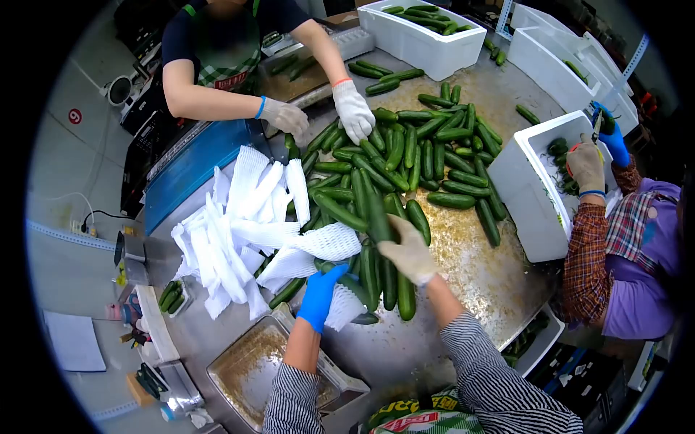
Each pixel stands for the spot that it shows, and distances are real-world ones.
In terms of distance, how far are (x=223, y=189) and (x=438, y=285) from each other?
55.0 centimetres

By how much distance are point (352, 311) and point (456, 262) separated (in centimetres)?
30.2

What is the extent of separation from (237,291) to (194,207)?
10.78 inches

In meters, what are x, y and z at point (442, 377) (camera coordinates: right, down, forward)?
(0.208, 0.410, 0.439)

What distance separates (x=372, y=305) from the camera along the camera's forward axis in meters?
0.46

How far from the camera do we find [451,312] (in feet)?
1.11

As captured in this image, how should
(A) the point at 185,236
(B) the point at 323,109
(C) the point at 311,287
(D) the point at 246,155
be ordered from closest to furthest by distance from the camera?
(C) the point at 311,287 < (D) the point at 246,155 < (A) the point at 185,236 < (B) the point at 323,109

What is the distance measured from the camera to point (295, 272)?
50.6cm

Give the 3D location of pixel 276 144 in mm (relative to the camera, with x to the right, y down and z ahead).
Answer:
(-294, -255, 684)

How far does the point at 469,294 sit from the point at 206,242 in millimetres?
712

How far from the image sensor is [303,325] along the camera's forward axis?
1.048ft

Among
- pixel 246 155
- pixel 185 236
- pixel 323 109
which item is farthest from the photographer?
pixel 323 109

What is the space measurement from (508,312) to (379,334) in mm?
347

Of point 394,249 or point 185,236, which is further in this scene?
point 185,236

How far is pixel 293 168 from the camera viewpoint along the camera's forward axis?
1.727 ft

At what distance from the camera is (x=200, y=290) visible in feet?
1.99

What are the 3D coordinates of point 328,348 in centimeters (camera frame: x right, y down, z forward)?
(-8.6, 32.8, 49.4)

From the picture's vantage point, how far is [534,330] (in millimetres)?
624

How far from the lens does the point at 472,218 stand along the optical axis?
53.0 cm

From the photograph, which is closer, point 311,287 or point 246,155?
point 311,287

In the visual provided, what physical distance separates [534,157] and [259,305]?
29.44 inches

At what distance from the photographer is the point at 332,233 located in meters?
0.50
